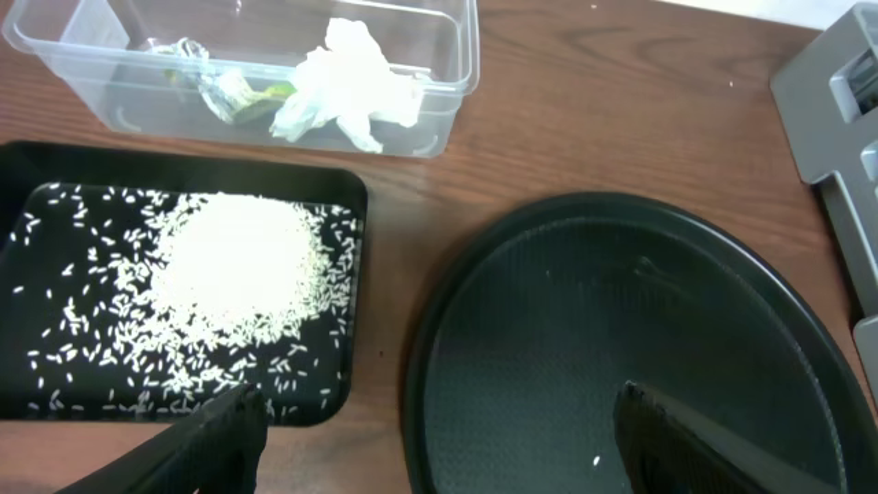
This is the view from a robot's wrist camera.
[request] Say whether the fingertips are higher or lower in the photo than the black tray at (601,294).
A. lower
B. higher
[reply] A. lower
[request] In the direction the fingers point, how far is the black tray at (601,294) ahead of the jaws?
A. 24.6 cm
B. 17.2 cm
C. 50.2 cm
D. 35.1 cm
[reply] A. 24.6 cm
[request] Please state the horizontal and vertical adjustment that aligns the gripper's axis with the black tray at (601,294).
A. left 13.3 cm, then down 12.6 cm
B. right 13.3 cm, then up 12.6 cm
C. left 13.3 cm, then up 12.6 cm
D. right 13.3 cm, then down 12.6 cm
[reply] D. right 13.3 cm, then down 12.6 cm
